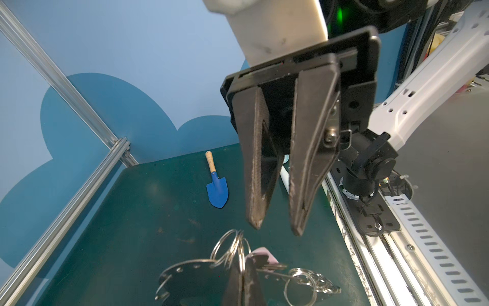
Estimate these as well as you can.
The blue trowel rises 1.1 in from the table.
